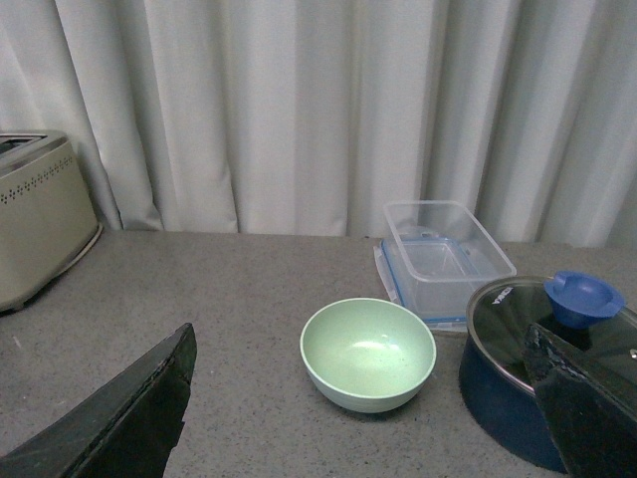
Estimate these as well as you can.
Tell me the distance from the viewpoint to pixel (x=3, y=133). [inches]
23.1 inches

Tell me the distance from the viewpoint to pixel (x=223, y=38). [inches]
21.5 inches

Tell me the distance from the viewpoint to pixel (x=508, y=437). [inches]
13.6 inches

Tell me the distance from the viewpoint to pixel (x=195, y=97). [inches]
22.2 inches

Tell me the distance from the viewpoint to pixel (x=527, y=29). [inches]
21.4 inches

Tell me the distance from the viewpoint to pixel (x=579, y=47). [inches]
20.4 inches

